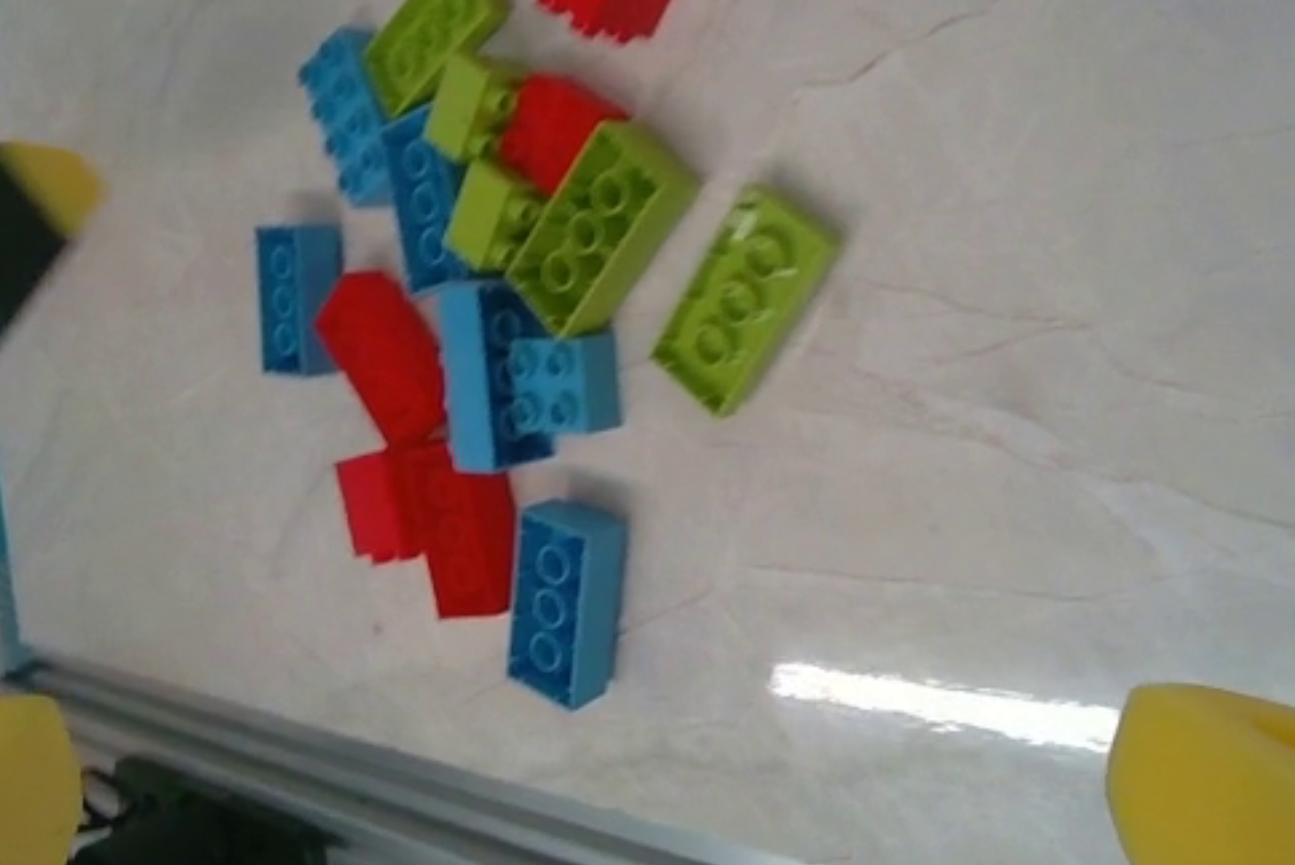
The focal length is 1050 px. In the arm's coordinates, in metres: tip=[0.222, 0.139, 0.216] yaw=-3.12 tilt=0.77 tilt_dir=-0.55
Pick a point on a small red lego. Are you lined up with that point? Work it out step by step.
Small red lego: at (557, 116)
Going straight down, the gripper lands at: (1134, 440)
Error right in the picture ≈ -0.163 m
Error up in the picture ≈ 0.093 m
Picture right, in the arm's axes = (cos(yaw), sin(yaw)) = (cos(-3.12), sin(-3.12)) = (-1.000, -0.022)
Picture up, in the arm's axes = (-sin(yaw), cos(yaw)) = (0.022, -1.000)
Move = error right × picture right + error up × picture up = -0.163 × (-1.000, -0.022) + 0.093 × (0.022, -1.000) = (0.165, -0.089) m
New position = tip + move = (0.222, 0.139) + (0.165, -0.089) = (0.387, 0.050) m
Distance to move = √(0.165² + (-0.089)²) = 0.187 m
Lined up (within 0.02 m)? 0.187 ≥ 0.02, so no
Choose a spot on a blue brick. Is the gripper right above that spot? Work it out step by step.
Blue brick: at (568, 579)
Going straight down, the gripper lands at: (1134, 440)
Error right in the picture ≈ -0.165 m
Error up in the picture ≈ -0.059 m
Picture right, in the arm's axes = (cos(yaw), sin(yaw)) = (cos(-3.12), sin(-3.12)) = (-1.000, -0.022)
Picture up, in the arm's axes = (-sin(yaw), cos(yaw)) = (0.022, -1.000)
Move = error right × picture right + error up × picture up = -0.165 × (-1.000, -0.022) + (-0.059) × (0.022, -1.000) = (0.164, 0.063) m
New position = tip + move = (0.222, 0.139) + (0.164, 0.063) = (0.386, 0.202) m
Distance to move = √(0.164² + 0.063²) = 0.176 m
Lined up (within 0.02 m)? 0.176 ≥ 0.02, so no
